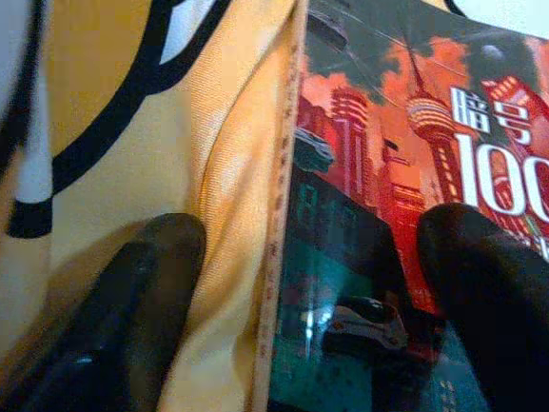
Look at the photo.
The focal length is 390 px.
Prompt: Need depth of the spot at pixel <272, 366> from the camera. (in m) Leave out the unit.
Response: 0.086

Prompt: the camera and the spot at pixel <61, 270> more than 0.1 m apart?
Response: no

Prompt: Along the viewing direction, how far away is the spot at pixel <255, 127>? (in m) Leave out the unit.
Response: 0.107

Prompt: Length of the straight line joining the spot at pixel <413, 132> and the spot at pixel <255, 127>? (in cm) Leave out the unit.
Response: 5.0

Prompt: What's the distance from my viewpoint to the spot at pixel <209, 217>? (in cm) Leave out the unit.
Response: 10.0

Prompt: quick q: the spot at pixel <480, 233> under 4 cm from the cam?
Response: no

